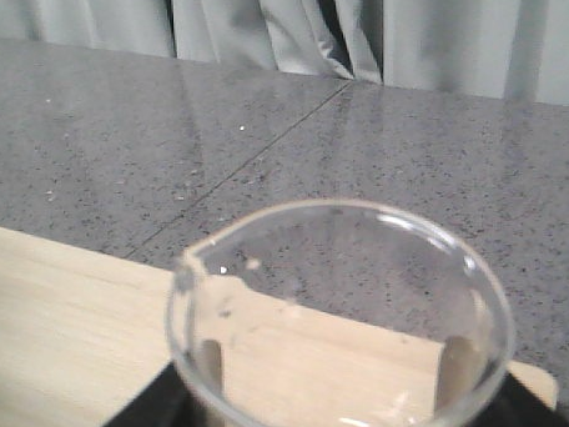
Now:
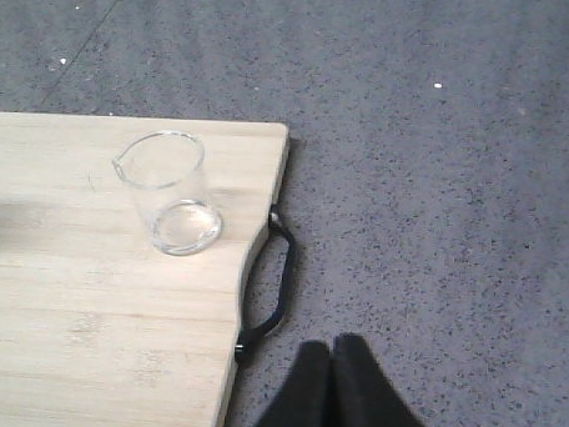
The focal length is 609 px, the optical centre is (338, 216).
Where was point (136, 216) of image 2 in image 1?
out of view
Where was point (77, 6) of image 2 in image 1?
[243, 127]
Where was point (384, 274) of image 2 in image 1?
out of view
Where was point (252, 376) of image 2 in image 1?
out of view
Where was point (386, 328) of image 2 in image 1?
out of view
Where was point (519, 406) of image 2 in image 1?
out of view
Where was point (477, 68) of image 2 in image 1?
out of view
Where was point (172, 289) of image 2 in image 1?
out of view
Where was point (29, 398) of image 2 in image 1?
out of view
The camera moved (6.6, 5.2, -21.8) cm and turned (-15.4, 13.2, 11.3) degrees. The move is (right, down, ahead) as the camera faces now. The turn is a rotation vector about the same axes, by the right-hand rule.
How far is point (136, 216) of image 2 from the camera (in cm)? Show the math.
Same point in image 1: out of view, so can't triangulate
Depth ≈ 39.1 cm
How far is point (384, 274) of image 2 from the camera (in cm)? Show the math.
Same point in image 1: out of view, so can't triangulate
Depth ≈ 37.5 cm
